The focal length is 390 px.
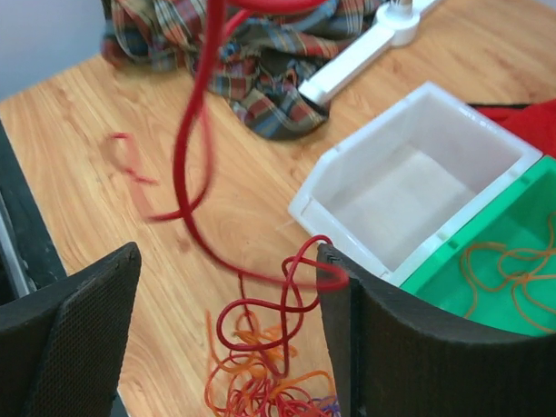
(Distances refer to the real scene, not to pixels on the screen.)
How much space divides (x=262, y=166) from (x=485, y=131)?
0.714ft

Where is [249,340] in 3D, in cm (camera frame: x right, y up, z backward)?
(-2.6, -11.6, -34.4)

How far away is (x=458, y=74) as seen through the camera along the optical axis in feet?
1.646

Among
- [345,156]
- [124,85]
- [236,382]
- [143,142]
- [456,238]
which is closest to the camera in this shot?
[456,238]

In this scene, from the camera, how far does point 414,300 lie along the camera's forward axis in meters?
0.095

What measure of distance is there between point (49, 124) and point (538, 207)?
21.61 inches

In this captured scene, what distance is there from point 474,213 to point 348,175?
0.121 meters

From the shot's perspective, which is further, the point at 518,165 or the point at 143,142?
the point at 143,142

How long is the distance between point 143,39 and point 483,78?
0.424m

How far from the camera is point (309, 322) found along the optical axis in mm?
354

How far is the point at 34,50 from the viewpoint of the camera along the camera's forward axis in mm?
524

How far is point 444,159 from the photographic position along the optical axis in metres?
0.420

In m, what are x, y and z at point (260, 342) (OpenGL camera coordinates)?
(-0.016, -0.117, -0.345)

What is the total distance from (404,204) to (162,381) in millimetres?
286

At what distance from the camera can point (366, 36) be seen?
0.503 metres

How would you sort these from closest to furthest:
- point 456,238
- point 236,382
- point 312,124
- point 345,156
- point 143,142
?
point 456,238 → point 236,382 → point 345,156 → point 312,124 → point 143,142

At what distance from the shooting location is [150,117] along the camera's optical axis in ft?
1.573

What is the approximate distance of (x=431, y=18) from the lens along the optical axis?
1.827 ft

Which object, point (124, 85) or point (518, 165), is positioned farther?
point (124, 85)

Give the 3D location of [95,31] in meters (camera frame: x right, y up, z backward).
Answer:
(-0.275, 0.268, -0.561)

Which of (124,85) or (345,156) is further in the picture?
(124,85)

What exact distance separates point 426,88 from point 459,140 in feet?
0.192

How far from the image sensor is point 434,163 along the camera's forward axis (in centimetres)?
43.3
